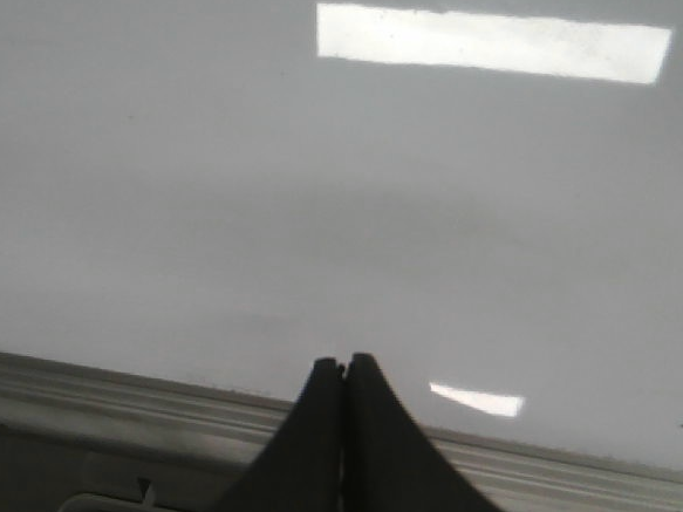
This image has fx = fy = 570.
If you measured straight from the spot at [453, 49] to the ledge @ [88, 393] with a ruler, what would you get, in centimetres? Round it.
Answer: 14 centimeters
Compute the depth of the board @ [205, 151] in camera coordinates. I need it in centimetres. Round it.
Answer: 17 centimeters
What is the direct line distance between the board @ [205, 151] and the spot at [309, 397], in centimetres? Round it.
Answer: 9 centimeters
